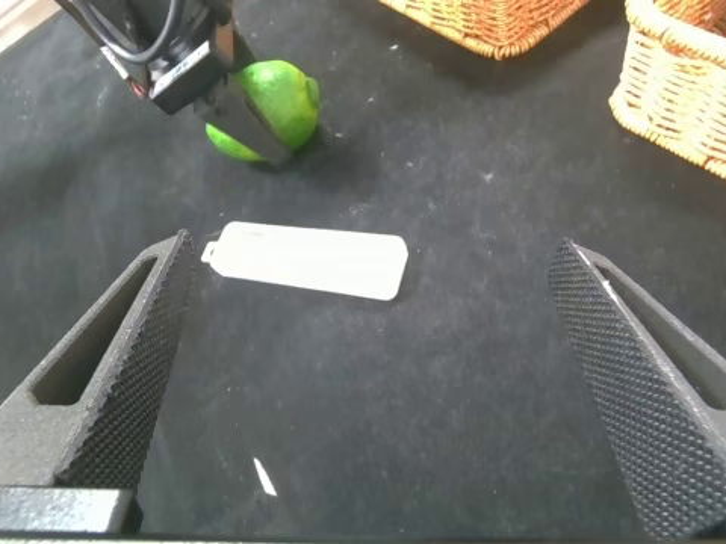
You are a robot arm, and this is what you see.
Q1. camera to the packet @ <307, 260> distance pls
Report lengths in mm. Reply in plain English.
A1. Relative to the camera, the packet @ <307, 260> sits at a depth of 302 millimetres.

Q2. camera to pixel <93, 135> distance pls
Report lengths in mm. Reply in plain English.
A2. Relative to the camera, pixel <93, 135> sits at a depth of 454 millimetres.

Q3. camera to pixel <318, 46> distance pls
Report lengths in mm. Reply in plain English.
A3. Relative to the camera, pixel <318, 46> sits at a depth of 420 millimetres.

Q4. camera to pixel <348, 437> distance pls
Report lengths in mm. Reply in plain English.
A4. Relative to the camera, pixel <348, 437> sits at a depth of 248 millimetres.

